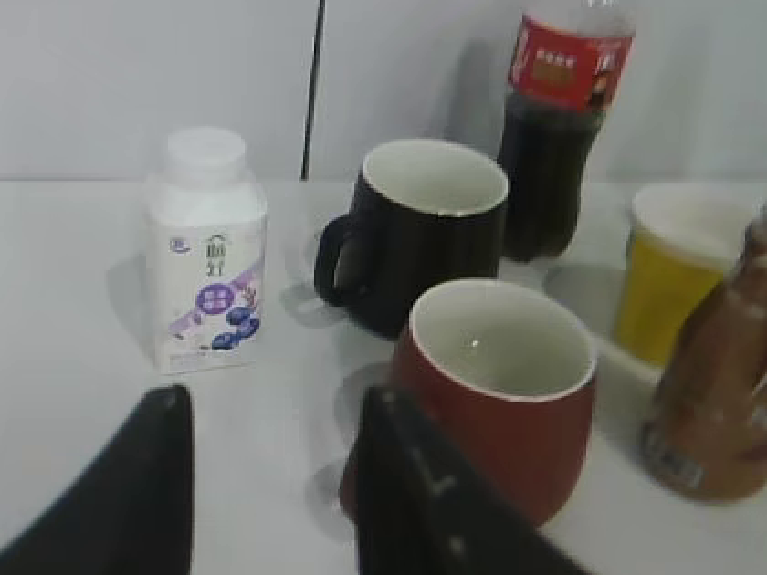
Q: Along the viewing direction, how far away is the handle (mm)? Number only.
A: 465
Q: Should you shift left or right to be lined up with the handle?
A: right
